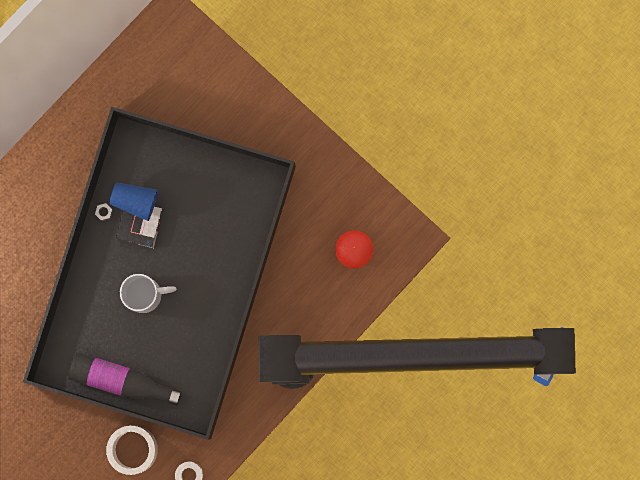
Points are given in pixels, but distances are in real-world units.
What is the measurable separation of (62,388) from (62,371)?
36mm

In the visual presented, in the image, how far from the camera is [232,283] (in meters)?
3.444

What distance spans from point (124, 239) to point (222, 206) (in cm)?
21.7

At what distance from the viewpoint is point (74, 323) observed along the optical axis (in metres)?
3.442

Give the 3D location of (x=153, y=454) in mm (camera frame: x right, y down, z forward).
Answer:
(-343, 442, 3367)

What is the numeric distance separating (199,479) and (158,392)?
200 mm

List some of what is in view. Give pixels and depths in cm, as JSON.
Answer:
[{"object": "box", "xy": [139, 228], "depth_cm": 343.1}, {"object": "cup", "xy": [134, 199], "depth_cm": 337.1}]

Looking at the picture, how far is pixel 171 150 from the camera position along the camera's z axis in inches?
136.79

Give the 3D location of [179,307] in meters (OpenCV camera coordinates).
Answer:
(-0.296, 0.142, 3.441)

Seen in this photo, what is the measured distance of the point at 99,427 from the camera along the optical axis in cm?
342.2

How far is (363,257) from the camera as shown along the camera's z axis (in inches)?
133.18

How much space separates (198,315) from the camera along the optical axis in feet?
11.281

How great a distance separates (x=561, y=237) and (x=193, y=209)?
1.143 meters

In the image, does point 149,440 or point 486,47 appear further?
point 486,47

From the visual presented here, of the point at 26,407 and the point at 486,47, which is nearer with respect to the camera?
the point at 26,407

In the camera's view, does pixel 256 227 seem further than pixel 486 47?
No

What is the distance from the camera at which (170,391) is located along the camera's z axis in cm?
338.3

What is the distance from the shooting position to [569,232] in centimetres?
418.2
